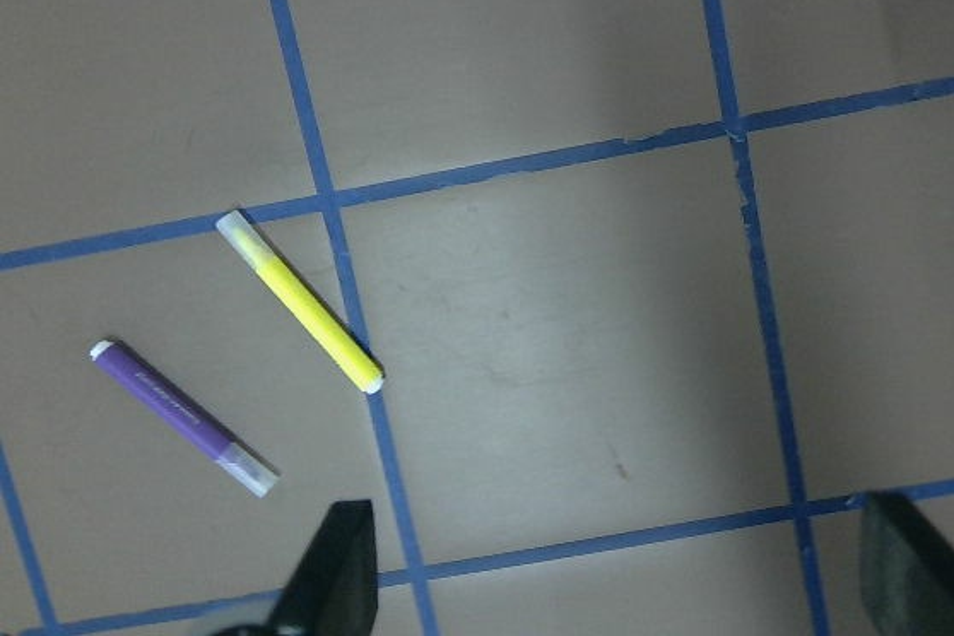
Q1. left/right distance from the fingertips to the purple pen
In millimetres, please. Answer in a sentence.
A1. Compared with the fingertips, the purple pen sits off to the side by 260 mm left.

Q2. Measured only along the gripper's pointing direction, how far away from the fingertips is the purple pen? In millimetres, please. Answer in a sentence.
A2. For the fingertips to be even with the purple pen, the arm must advance 304 mm.

